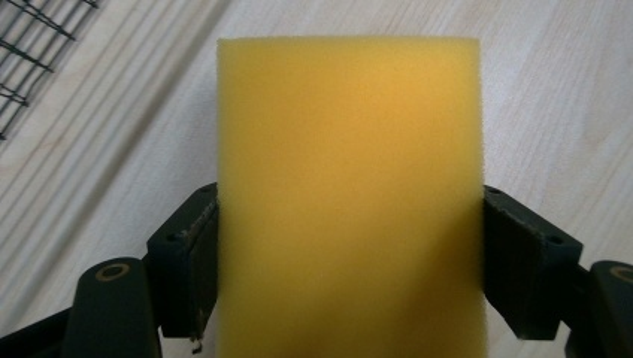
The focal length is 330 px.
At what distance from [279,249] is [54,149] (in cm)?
9.4

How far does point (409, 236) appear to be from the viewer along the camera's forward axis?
77 millimetres

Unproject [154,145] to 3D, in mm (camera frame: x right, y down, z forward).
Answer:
(-58, -12, 115)

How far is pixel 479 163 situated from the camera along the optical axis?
82mm

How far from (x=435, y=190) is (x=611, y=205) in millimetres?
99

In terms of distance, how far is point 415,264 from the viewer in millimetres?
77

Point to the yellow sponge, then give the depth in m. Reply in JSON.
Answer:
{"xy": [348, 185], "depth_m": 0.076}

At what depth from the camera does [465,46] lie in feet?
0.259

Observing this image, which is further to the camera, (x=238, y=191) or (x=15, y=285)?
(x=15, y=285)

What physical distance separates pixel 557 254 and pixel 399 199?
33mm

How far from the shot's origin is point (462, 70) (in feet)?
0.257

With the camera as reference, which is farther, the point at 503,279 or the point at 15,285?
the point at 15,285

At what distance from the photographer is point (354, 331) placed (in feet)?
0.254

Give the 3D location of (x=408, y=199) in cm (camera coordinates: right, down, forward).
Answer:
(2.2, 0.5, 7.6)

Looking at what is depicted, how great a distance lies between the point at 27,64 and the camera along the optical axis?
11.2 centimetres

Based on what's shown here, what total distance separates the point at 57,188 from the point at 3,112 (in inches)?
1.24

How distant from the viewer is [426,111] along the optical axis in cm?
7.6
